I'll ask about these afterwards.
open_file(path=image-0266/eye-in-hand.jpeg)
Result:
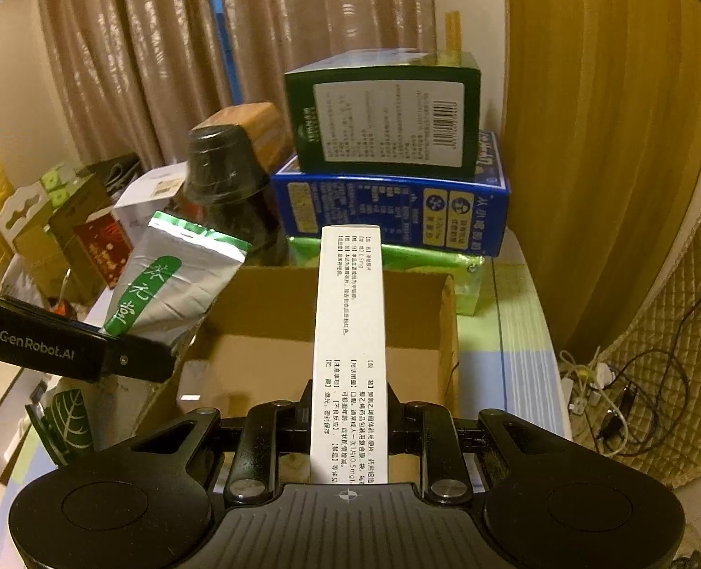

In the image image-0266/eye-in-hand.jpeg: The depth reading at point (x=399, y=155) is 34.8 cm.
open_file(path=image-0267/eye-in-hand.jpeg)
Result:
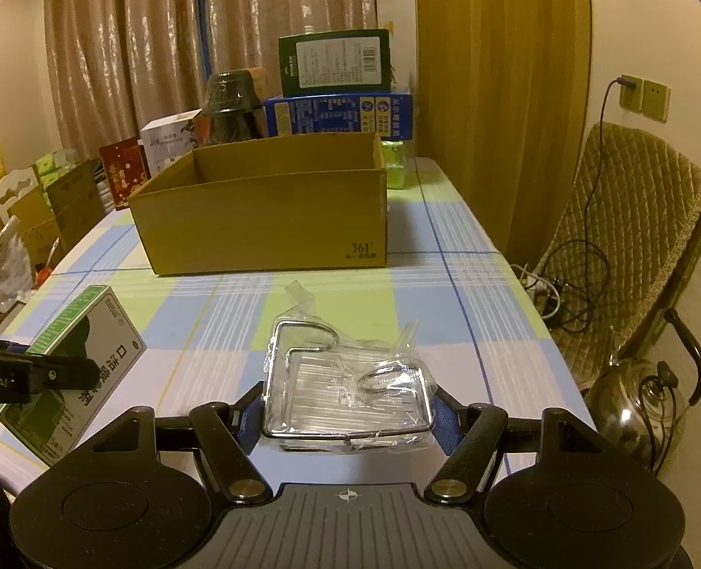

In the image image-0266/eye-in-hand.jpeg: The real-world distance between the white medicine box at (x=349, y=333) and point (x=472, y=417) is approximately 31.5 cm.
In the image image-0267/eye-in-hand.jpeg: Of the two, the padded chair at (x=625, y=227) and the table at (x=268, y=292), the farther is the padded chair.
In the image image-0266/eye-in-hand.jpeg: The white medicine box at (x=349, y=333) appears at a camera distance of 9.8 cm.
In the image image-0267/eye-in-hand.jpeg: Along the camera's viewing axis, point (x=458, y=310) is 36.5 cm out.
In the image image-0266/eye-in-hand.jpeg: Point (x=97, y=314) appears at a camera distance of 53.1 cm.
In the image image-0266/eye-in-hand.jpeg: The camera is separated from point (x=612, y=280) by 64.7 cm.
